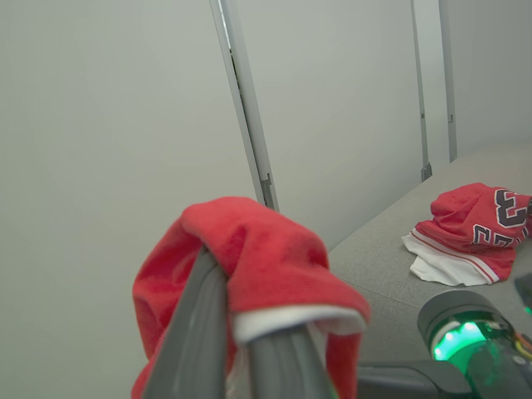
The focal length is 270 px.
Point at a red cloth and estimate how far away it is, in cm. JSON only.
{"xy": [488, 218], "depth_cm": 41.1}
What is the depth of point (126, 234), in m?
0.574
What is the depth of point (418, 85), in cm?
132.9
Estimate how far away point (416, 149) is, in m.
1.392
